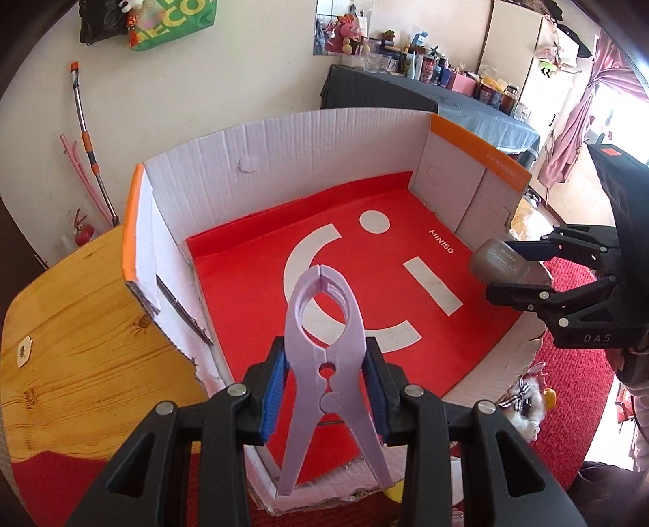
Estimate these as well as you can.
Q: Estimate the camera's range to the open cardboard box at (284, 162).
A: Roughly 187 millimetres from the viewpoint.
Q: dist the spot at (381, 244) to the lilac plastic clamp at (325, 324)?
A: Roughly 100 millimetres in a straight line.
Q: Tell me: the spot at (352, 298) or the spot at (508, 234), which is nearer the camera?
A: The closer one is the spot at (352, 298).
Q: For this image, determine the depth of the lilac plastic clamp at (325, 324).
A: It's 182 millimetres away.
